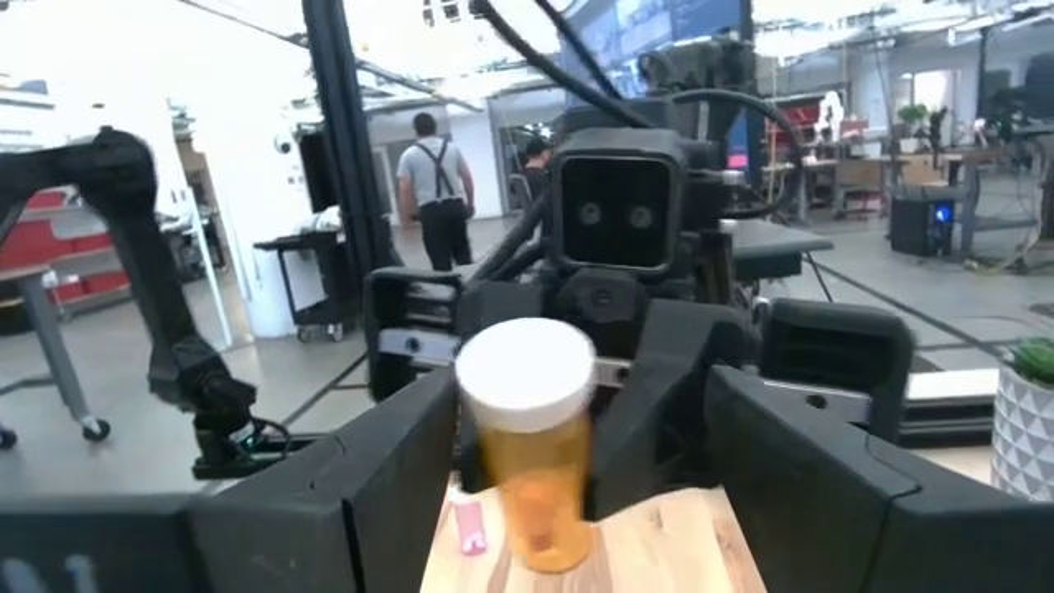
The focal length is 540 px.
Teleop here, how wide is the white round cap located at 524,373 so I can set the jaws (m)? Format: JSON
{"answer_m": 0.026}
